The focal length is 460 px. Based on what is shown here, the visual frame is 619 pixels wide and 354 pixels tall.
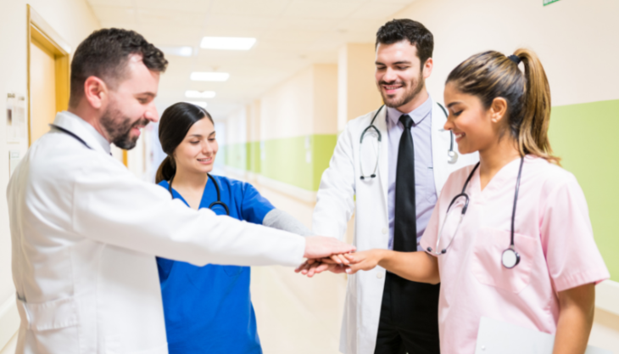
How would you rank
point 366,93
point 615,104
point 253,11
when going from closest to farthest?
point 615,104
point 253,11
point 366,93

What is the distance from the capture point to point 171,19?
15.0ft

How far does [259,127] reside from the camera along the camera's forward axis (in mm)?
11703

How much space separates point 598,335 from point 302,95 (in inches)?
232

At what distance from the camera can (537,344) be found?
1.09 meters

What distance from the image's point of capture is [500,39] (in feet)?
9.70

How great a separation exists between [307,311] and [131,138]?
314 cm

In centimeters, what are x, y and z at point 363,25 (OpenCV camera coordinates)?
(55, -154, 471)

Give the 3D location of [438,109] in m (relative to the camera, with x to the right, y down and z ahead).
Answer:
(0.52, -0.27, 1.84)

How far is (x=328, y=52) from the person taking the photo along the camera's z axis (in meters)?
6.09

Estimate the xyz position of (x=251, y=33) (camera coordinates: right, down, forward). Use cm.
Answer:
(-64, -159, 511)

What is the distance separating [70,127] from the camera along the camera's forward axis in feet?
3.42

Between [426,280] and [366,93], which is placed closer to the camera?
[426,280]

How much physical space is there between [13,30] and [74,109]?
4.51ft

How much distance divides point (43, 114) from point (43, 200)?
2603mm

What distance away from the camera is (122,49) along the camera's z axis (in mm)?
1101

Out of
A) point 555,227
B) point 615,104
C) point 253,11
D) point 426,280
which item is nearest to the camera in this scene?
point 555,227

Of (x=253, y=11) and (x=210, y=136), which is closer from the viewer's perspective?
(x=210, y=136)

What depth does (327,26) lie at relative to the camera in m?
4.78

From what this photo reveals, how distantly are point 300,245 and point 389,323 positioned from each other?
67cm

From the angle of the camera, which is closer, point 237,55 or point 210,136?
point 210,136

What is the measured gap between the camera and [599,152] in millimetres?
2221

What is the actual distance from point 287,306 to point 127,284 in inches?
127
